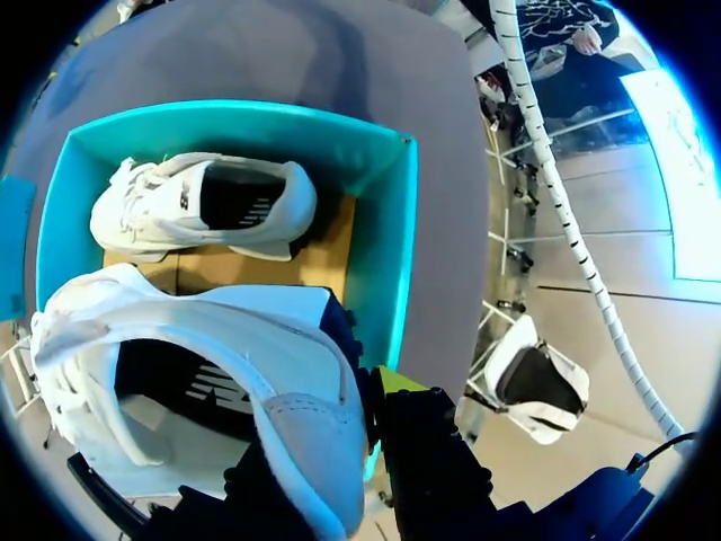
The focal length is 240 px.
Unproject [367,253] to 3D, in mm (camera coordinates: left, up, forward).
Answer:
(-9, 22, 228)

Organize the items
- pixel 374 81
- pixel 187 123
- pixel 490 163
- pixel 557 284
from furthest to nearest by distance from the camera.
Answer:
pixel 490 163
pixel 557 284
pixel 374 81
pixel 187 123

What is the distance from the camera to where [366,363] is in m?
0.194

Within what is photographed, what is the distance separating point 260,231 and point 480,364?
5.190 feet

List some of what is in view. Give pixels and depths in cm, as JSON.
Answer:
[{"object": "cardboard floor", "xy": [225, 268], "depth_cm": 24.5}]

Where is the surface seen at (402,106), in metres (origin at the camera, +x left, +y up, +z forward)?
(-0.071, 0.275, 0.312)

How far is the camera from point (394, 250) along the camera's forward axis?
17.2cm

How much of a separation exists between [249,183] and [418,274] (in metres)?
0.242

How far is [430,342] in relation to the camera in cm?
33.4

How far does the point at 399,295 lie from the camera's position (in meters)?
0.159

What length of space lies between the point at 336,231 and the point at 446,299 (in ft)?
0.626

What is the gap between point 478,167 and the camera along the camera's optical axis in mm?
359

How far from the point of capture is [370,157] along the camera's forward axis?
189mm

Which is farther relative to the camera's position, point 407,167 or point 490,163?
point 490,163

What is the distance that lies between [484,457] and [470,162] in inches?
75.63

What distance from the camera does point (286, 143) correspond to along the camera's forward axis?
0.582 feet

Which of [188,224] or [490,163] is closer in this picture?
[188,224]

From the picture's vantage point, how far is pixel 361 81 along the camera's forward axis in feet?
0.951
